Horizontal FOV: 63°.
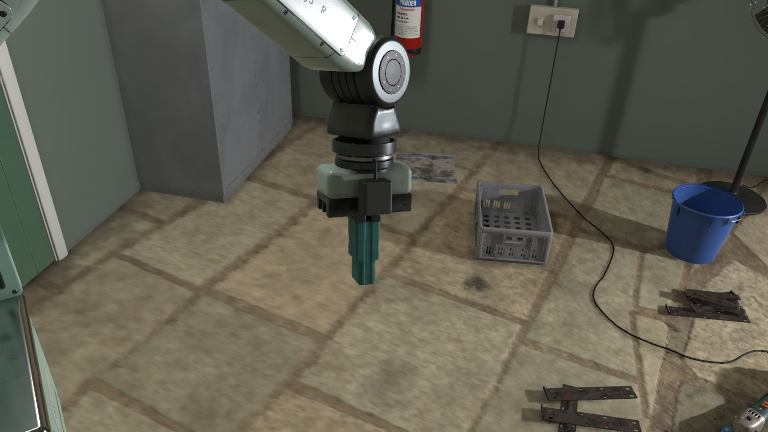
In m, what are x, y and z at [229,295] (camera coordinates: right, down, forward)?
(-0.596, 0.307, 2.407)

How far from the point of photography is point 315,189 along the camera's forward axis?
3.111 meters

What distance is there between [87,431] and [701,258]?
2.418 m

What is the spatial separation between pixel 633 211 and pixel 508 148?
0.824m

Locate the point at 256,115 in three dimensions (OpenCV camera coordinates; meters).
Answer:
(-0.647, -0.510, 3.163)

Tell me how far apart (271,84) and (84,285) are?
1414 millimetres

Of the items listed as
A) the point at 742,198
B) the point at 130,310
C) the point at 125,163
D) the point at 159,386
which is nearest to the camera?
the point at 159,386

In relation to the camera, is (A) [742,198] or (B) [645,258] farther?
(A) [742,198]

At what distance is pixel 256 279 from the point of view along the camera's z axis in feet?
8.180

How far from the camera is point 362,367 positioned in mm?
2112

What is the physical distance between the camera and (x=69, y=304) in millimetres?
2332

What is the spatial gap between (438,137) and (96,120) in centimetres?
184.8

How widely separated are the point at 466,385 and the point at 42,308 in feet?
5.157

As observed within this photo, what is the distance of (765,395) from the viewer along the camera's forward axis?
1.985 metres

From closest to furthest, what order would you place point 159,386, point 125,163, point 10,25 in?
1. point 10,25
2. point 159,386
3. point 125,163

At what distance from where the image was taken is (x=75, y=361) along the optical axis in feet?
6.866

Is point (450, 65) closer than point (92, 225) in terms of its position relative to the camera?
No

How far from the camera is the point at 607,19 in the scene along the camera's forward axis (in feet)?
10.388

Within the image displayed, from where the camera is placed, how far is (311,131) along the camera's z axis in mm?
3684

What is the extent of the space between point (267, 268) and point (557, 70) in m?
1.907

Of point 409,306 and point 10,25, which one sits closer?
point 10,25

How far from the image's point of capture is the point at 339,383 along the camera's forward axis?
2049mm

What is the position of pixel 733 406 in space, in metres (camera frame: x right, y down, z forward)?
(1.133, 0.617, 2.021)
